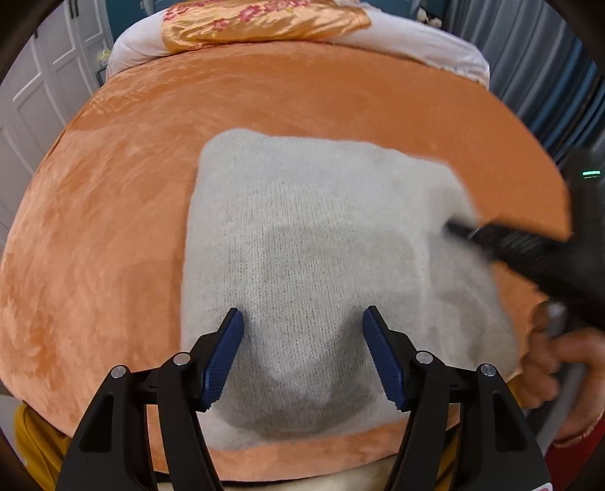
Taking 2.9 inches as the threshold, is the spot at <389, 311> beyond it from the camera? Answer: yes
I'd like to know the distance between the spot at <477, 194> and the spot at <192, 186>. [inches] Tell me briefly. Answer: The distance is about 14.8 inches.
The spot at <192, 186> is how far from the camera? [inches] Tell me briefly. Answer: I'd say 9.3 inches.
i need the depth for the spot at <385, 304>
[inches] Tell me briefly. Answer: Around 5.4 inches.
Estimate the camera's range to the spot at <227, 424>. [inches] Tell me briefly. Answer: Approximately 4.1 inches.
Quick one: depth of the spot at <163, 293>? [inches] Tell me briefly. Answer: It's roughly 7.1 inches from the lens.
